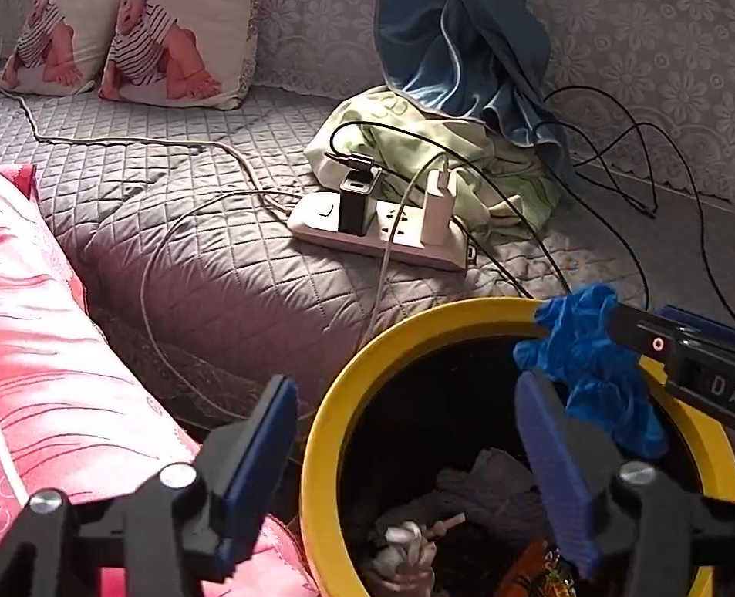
Depth check: which is nearer the camera, point (649, 266) or point (606, 338)? Point (606, 338).
Depth check: which is nearer the camera, point (696, 202) or point (571, 338)? Point (571, 338).
Depth check: which is nearer the camera, point (406, 145) or point (443, 301)? Point (443, 301).
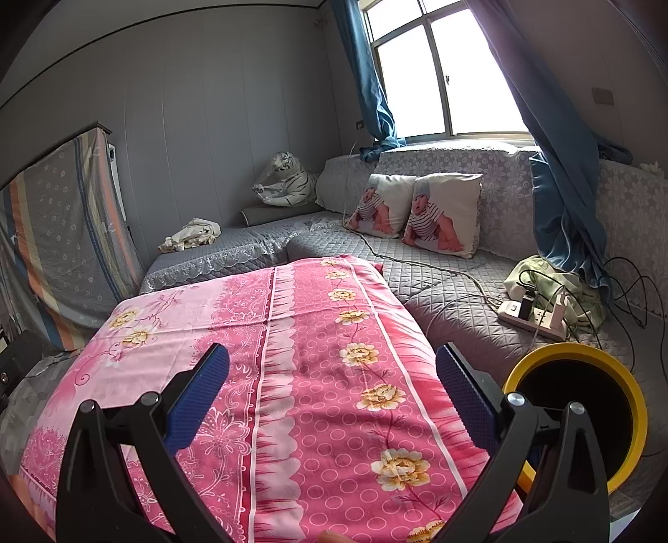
Depth check: which is nearer the camera, point (264, 397) or point (240, 173)? Point (264, 397).
Depth check: which is nearer the camera, point (171, 222) or point (397, 389)? Point (397, 389).
Depth check: which is nearer the camera, point (386, 93) or point (276, 148)? Point (386, 93).
